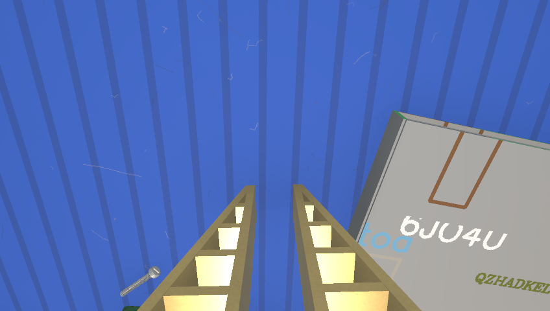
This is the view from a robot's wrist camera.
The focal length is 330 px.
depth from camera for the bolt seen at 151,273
That's 6.5 in.
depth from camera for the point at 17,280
That's 6.8 in.
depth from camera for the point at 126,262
That's 6.7 in.
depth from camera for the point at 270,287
That's 7.0 in.
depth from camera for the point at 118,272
That's 6.8 in.
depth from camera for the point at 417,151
That's 5.2 in.
